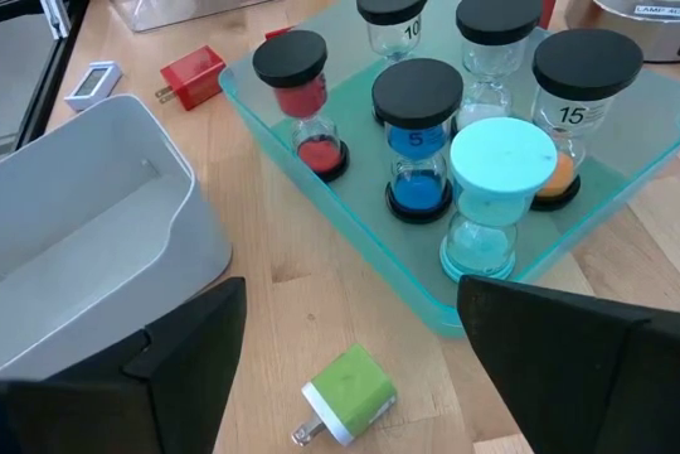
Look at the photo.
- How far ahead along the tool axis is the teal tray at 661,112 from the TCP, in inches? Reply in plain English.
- Along where the gripper points, the separation between its tips and the teal tray at 661,112 is 5.6 inches.
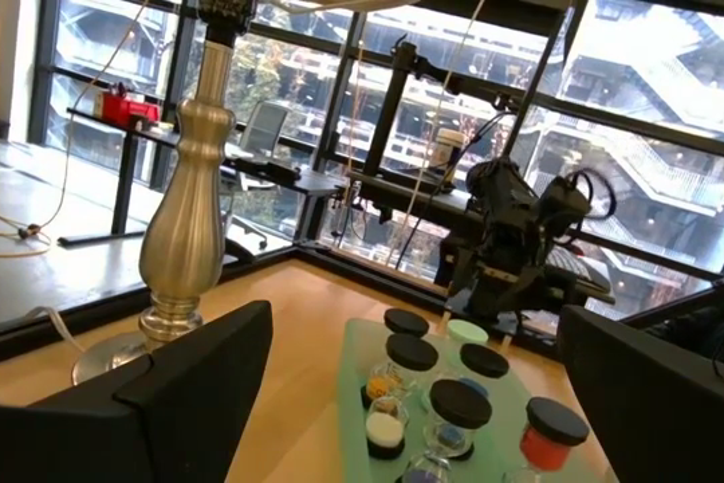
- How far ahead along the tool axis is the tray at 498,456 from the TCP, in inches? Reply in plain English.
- Along where the gripper points, the separation between its tips and the tray at 498,456 is 9.2 inches.
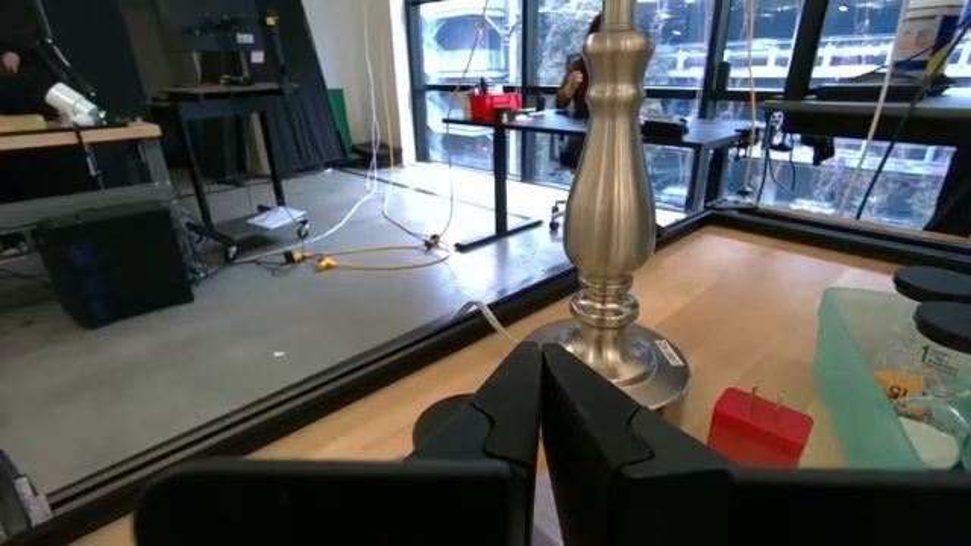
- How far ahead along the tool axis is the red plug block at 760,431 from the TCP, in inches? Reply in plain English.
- Along where the gripper points, the separation between its tips and the red plug block at 760,431 is 4.8 inches.
